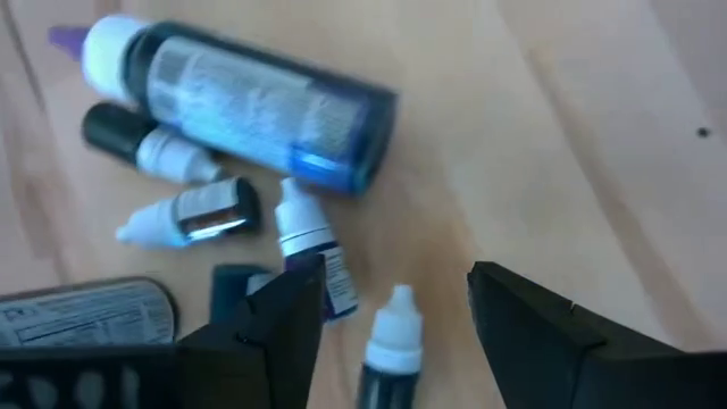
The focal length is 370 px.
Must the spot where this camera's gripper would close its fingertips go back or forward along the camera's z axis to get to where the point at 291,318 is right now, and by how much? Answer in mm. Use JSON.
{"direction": "back", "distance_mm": 40}

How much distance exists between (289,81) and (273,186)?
0.156 ft

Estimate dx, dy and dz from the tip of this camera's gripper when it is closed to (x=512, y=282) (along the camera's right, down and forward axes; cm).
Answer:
(2.5, -0.2, -2.3)

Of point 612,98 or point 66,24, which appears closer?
point 612,98

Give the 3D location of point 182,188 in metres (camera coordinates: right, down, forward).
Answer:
(-0.074, -0.008, 0.146)

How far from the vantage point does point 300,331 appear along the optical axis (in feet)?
0.252

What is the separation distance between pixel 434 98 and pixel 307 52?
0.055m

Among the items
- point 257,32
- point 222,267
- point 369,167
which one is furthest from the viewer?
point 257,32

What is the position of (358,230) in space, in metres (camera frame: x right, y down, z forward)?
(-0.003, 0.008, 0.139)

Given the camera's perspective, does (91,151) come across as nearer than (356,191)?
No

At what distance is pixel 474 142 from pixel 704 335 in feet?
0.338

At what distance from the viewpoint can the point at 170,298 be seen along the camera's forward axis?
14.1cm

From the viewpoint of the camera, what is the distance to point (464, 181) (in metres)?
0.138

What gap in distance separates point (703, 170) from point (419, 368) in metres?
0.125

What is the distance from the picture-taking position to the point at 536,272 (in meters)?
0.132

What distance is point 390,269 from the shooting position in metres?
0.136

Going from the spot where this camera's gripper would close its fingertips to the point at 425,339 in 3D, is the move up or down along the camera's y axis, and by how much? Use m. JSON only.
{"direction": "down", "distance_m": 0.028}

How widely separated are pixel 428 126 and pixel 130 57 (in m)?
0.104

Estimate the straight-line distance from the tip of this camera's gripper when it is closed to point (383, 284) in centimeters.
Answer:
2.8

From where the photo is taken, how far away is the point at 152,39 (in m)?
0.114

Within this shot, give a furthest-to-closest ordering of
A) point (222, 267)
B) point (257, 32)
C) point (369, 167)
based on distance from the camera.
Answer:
point (257, 32) → point (222, 267) → point (369, 167)

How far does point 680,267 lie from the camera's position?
129 mm

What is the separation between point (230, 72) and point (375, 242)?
0.246ft

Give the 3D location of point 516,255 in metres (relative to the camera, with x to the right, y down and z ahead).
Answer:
(0.054, 0.017, 0.133)

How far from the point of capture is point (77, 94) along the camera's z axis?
156 millimetres

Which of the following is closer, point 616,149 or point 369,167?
point 369,167

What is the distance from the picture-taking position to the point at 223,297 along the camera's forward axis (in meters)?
0.120
